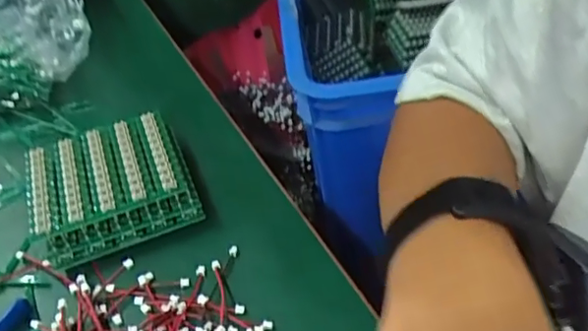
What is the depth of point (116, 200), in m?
0.330
